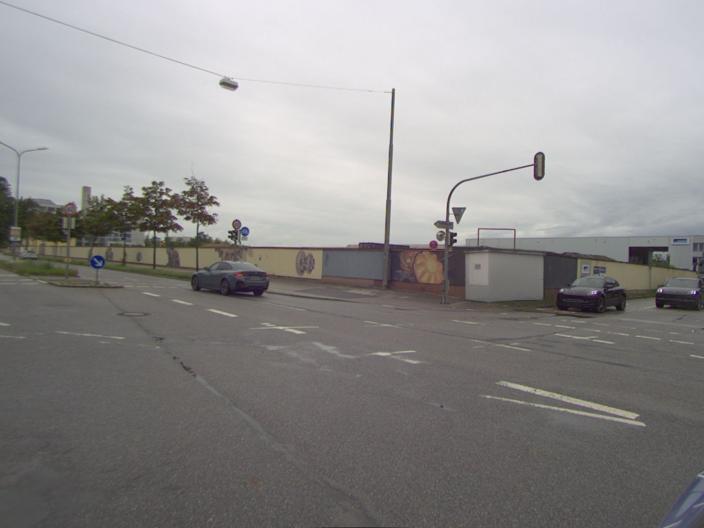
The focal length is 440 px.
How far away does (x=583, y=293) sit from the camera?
63.9 ft

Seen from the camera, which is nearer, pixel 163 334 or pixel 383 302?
pixel 163 334

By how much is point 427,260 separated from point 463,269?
7.37 feet

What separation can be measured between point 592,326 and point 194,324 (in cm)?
1143

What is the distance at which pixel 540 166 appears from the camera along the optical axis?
16.9 metres

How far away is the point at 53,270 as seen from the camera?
84.0ft

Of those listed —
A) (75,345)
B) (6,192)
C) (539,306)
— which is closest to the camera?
(75,345)

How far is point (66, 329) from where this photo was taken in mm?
8399

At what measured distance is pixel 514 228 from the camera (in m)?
21.1

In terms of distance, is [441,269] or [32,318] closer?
[32,318]

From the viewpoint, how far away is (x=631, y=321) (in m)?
15.1

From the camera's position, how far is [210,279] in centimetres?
1992

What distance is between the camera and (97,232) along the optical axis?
53.5 metres

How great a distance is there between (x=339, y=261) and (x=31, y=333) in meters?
21.6

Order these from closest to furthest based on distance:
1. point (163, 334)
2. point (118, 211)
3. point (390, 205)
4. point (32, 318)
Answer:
point (163, 334)
point (32, 318)
point (390, 205)
point (118, 211)

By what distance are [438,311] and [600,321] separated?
17.9 feet

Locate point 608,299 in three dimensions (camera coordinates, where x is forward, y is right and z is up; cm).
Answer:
(1962, 1165, -154)

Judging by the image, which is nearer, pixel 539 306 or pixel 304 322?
pixel 304 322

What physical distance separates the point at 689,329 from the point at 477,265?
9.12 m

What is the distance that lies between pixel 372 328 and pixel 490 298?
40.2ft

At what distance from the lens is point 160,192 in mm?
36649

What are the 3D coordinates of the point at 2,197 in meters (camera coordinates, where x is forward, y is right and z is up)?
(45.15, -35.52, 6.53)

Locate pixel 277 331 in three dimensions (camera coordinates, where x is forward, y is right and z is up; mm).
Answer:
(9083, -1538, -1346)
